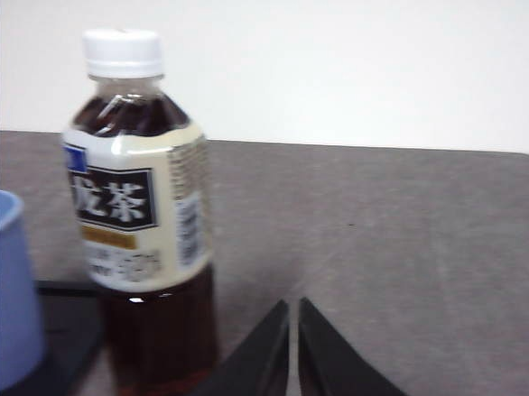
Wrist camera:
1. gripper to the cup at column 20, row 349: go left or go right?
Left
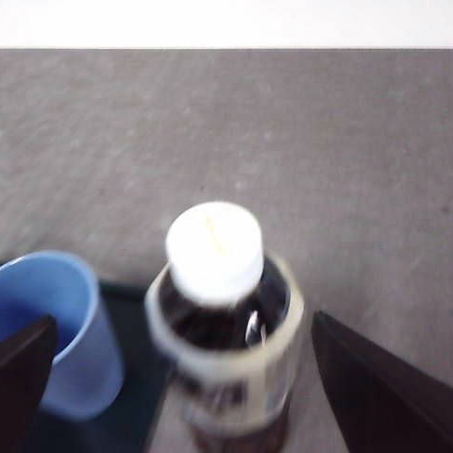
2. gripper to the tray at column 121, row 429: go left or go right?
Left
